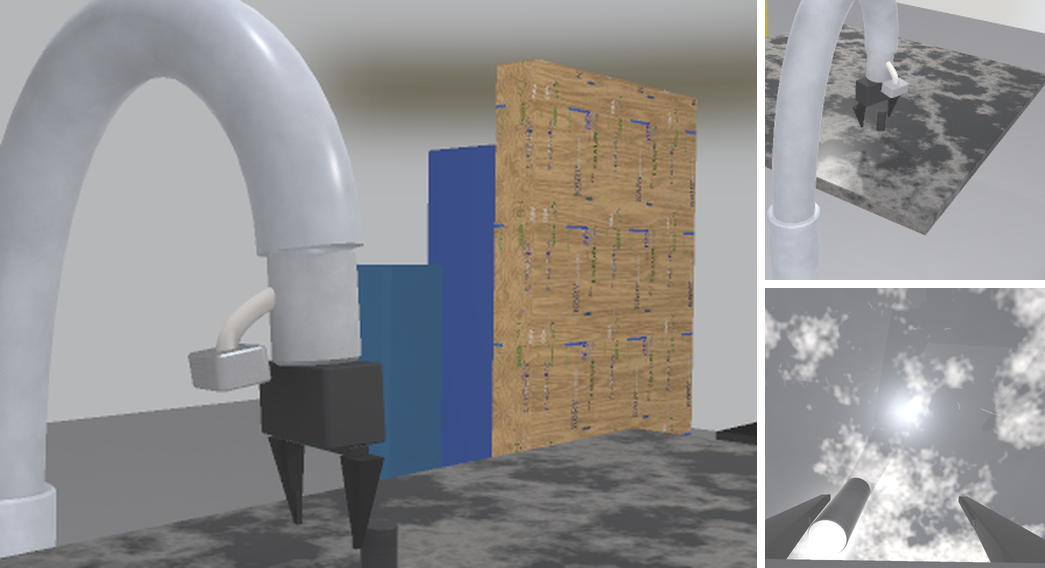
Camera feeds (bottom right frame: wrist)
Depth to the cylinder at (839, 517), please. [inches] 4.0 inches
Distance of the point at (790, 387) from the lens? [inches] 5.6 inches
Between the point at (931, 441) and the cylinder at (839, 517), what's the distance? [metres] 0.085 metres
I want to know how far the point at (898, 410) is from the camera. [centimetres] 14.0 centimetres
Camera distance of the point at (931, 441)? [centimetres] 14.2 centimetres
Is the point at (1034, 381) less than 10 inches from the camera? Yes
